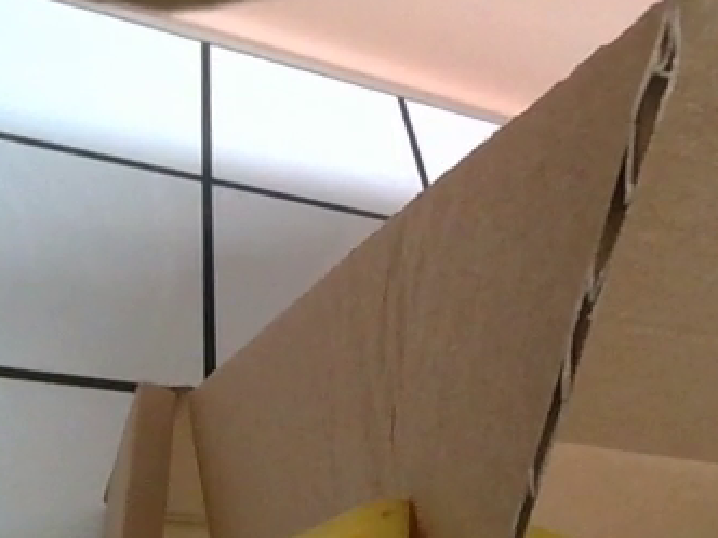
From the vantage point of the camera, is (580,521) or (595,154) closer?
(595,154)

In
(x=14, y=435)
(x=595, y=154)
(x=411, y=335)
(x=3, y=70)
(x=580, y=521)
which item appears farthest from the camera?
(x=3, y=70)

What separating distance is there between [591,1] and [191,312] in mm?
292

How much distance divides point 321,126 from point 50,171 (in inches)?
4.96

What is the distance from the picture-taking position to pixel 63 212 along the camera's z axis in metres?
0.290

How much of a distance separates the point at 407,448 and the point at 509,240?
0.028 metres

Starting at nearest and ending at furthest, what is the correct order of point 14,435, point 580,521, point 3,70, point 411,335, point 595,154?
point 595,154, point 411,335, point 14,435, point 580,521, point 3,70

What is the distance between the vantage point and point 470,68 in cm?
46.3

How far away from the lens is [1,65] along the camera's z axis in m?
0.330

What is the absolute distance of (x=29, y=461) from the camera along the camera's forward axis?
225mm

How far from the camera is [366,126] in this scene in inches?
15.71

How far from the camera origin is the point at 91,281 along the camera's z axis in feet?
0.898

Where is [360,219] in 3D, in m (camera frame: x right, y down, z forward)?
(0.001, -0.020, 0.348)

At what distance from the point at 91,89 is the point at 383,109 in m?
0.139

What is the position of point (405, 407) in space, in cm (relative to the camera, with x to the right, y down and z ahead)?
(0.5, 1.5, 9.7)

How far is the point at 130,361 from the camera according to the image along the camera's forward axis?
258 millimetres

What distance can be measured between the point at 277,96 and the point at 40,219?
0.138 m

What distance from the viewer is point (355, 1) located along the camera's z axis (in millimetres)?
430

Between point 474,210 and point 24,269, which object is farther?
point 24,269

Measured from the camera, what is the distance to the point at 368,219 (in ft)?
1.149

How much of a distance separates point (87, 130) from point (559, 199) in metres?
0.280

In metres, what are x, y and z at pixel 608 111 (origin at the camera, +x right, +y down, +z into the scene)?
(0.020, -0.013, 0.067)
